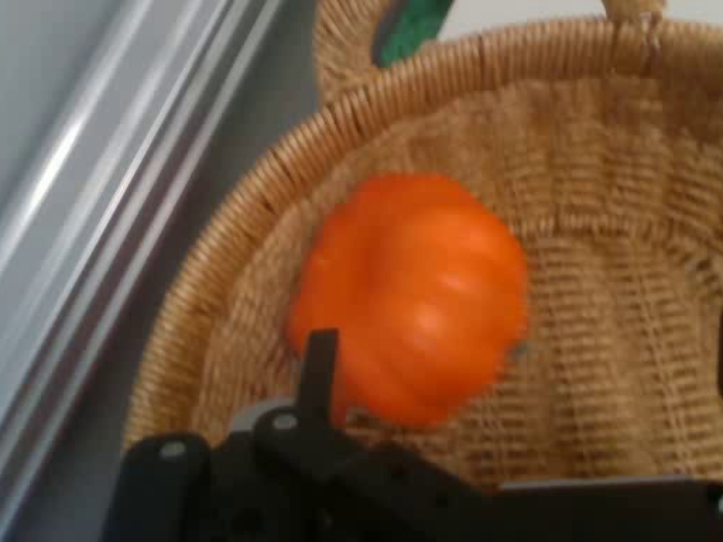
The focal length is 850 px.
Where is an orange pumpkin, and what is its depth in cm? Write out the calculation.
Location: (413, 295)
Edge pixels: (325, 220), (484, 389)
Apparent span = sqrt((484 - 325)**2 + (389 - 220)**2) = 232 px
Real span ~ 8.0 cm
Distance from the camera = focal length * real span / apparent span = 850 * 8.0 / 232 = 29.3 cm
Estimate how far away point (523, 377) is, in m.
0.305
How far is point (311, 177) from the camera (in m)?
0.304
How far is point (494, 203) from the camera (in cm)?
32.0
